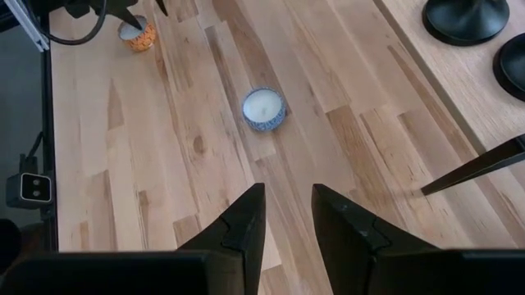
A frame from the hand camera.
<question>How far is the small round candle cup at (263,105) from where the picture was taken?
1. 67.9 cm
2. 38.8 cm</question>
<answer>2. 38.8 cm</answer>
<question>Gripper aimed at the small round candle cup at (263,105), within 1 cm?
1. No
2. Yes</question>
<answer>1. No</answer>
